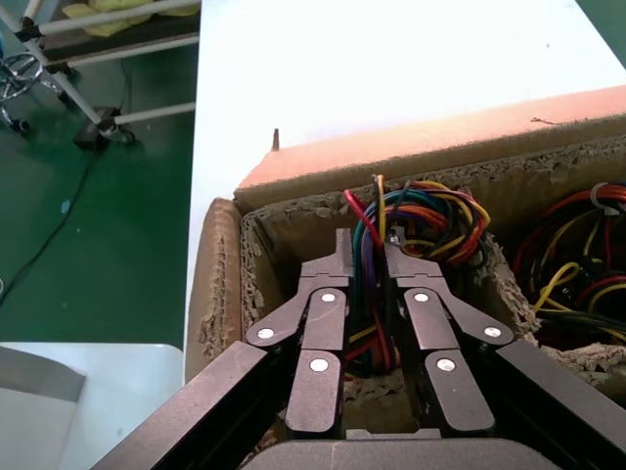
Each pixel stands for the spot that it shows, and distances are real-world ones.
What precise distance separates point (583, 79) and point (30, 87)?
2.107m

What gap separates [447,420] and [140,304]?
1396 millimetres

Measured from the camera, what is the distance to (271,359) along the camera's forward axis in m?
0.096

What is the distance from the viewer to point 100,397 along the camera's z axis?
928 mm

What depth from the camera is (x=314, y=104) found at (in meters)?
0.606

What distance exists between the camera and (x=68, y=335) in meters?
1.340

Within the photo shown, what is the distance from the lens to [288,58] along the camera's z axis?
2.185ft

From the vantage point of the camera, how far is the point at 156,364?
948mm

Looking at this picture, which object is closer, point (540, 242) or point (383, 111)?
point (540, 242)

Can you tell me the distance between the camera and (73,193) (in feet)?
5.384

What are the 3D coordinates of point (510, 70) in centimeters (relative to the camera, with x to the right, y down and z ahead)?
(27.0, -22.5, 57.0)

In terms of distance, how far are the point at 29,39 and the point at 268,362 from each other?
1.607m

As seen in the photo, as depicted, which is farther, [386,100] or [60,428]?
[60,428]

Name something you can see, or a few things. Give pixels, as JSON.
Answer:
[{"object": "power supply", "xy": [379, 337]}]

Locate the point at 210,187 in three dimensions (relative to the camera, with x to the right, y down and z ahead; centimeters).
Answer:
(-13.1, -6.1, 56.0)

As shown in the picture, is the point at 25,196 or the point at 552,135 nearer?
the point at 552,135

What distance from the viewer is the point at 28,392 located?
0.822 meters

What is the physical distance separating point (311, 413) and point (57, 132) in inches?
82.65
